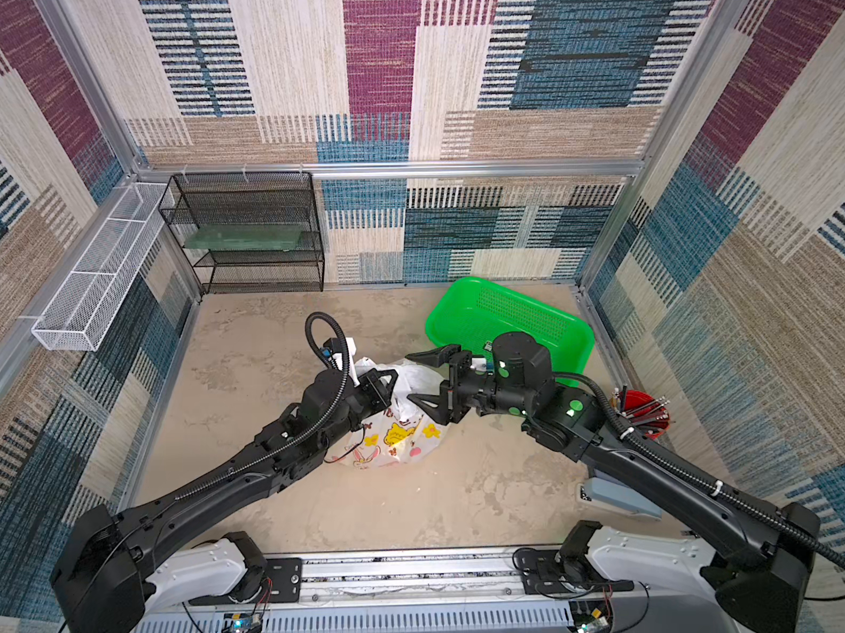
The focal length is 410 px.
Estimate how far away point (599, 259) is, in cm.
119.0
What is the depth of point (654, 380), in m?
0.976
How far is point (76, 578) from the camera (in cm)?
42.9
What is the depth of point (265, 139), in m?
0.910
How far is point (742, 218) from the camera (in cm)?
72.7
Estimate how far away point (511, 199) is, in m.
1.061
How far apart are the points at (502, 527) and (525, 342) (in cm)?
47.5
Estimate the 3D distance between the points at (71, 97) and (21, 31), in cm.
12.4
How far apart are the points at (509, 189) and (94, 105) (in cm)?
94.2
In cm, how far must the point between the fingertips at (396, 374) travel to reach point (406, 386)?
2.9
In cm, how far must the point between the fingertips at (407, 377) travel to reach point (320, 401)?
18.8
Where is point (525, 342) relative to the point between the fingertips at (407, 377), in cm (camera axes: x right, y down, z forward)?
14.2, -6.4, -15.0
